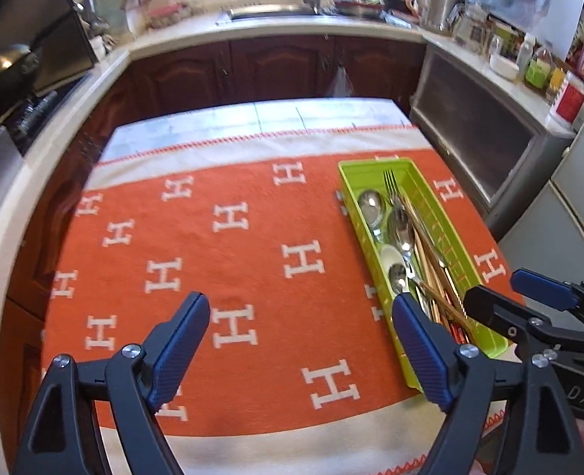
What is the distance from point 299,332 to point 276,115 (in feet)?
1.40

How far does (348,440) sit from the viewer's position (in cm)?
21.1

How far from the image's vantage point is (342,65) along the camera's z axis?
861 millimetres

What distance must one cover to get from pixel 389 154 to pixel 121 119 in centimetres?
77.1

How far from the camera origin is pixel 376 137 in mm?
480

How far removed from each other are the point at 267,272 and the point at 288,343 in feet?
0.29

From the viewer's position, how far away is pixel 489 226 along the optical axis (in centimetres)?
73.6

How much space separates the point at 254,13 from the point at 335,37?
427 millimetres

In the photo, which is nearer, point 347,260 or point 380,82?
point 347,260

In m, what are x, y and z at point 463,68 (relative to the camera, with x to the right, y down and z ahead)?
(0.555, -0.538, 0.632)

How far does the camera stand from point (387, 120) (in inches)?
20.57

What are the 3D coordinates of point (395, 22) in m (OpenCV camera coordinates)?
(0.436, -0.909, 0.837)

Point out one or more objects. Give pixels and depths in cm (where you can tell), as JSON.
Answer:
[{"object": "grey cabinet", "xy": [478, 138], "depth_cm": 68.4}, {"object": "sink", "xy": [282, 13]}]

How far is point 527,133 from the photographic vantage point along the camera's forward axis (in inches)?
19.12

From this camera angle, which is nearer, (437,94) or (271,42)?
(271,42)

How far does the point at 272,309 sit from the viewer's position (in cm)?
29.4

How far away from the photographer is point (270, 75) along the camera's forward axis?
2.799 ft

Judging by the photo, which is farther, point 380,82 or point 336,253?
point 380,82
